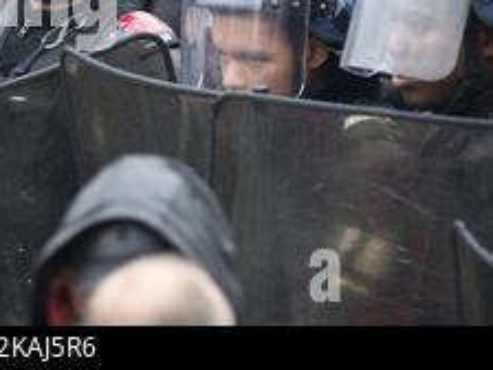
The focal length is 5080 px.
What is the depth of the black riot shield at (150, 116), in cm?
1018.0
